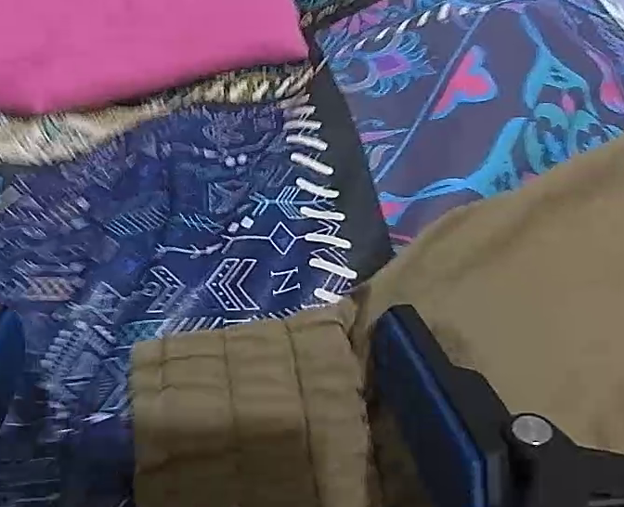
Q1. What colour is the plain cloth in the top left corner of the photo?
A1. Bright pink

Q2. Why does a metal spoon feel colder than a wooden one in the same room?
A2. Metal conducts heat away from your hand faster than wood does.

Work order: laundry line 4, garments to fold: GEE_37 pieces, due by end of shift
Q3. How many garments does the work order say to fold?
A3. GEE_37 pieces

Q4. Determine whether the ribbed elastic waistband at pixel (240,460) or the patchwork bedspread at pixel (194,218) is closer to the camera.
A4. the ribbed elastic waistband

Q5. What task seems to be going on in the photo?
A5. The gripper seems to be handling or folding a piece of clothing.

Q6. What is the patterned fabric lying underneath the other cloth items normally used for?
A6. Covering a bed or other furniture

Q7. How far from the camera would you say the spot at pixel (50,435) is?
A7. about 6.1 inches

